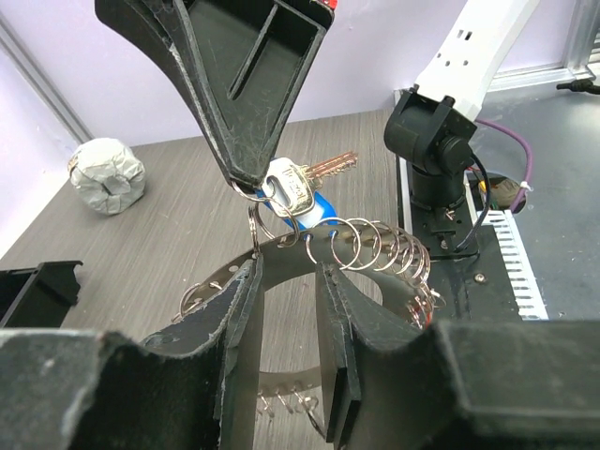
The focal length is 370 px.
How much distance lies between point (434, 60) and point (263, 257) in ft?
1.080

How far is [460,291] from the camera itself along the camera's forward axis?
0.392 m

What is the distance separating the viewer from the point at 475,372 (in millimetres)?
32

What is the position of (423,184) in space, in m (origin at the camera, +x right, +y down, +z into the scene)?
(0.147, -0.051, 0.441)

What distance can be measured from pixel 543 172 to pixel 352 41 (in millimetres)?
370

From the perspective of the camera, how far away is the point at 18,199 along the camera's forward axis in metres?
0.721

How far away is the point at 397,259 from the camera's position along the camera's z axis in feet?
0.535

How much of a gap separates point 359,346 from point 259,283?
5.9 centimetres

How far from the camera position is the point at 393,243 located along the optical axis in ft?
0.533

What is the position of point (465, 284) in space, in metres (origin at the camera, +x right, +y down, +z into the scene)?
(0.177, 0.062, 0.394)

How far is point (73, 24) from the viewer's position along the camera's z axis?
2.222ft

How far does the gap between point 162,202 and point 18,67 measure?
0.440 metres

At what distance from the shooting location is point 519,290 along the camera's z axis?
1.234ft

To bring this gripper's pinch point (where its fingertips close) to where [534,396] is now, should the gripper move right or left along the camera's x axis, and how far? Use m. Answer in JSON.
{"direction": "right", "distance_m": 0.023}

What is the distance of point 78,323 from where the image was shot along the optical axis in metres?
0.503

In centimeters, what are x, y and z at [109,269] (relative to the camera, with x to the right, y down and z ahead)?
(-29.6, 6.6, 56.5)

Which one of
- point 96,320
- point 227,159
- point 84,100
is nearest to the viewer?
point 227,159

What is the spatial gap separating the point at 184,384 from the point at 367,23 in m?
0.672

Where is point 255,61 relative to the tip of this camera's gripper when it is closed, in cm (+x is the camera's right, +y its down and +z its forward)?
(-1.6, -8.9, 0.8)

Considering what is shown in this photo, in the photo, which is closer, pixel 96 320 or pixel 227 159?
pixel 227 159

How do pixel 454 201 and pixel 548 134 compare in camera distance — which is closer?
pixel 454 201

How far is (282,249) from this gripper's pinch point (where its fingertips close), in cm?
1.4

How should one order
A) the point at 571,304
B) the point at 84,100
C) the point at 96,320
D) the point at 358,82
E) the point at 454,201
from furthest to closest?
1. the point at 84,100
2. the point at 358,82
3. the point at 96,320
4. the point at 454,201
5. the point at 571,304

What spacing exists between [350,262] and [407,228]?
0.323m

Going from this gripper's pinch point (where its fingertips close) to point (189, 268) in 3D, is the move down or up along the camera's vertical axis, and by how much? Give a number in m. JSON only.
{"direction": "down", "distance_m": 0.041}

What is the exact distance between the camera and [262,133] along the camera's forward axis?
14.6 cm

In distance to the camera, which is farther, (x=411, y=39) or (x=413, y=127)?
(x=411, y=39)
